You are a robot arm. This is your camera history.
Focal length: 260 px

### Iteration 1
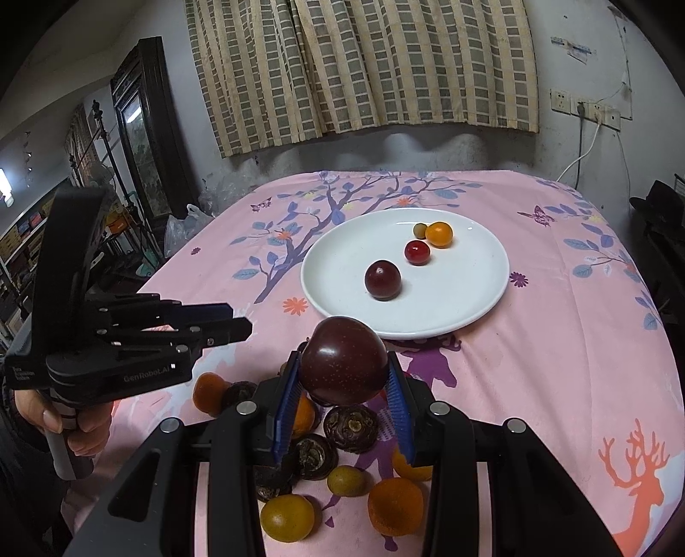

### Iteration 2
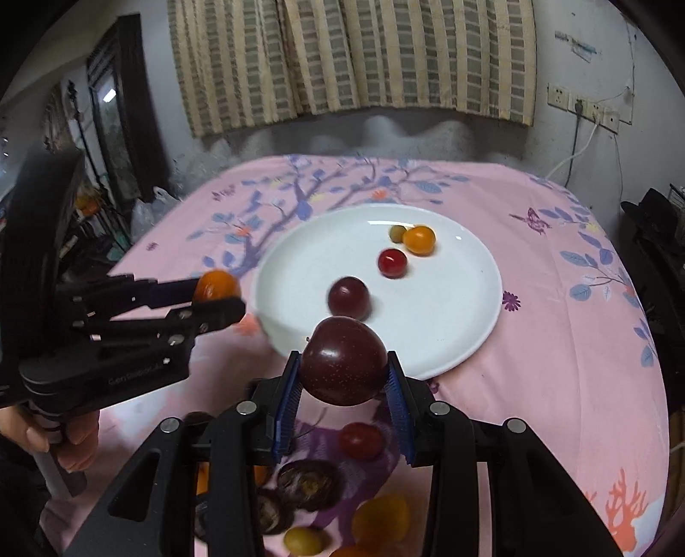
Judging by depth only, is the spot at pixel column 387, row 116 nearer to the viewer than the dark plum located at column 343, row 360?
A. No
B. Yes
A
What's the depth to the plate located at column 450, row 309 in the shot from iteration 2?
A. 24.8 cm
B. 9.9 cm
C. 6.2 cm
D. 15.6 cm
A
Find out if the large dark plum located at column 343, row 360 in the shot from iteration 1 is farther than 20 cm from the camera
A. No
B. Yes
A
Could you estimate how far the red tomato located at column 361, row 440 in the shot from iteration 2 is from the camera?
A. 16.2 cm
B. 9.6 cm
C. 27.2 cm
A
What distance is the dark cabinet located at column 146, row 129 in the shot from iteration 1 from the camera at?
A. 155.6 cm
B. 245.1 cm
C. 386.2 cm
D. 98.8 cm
D
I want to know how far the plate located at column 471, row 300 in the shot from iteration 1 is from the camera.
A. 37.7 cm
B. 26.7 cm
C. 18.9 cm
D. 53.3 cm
B
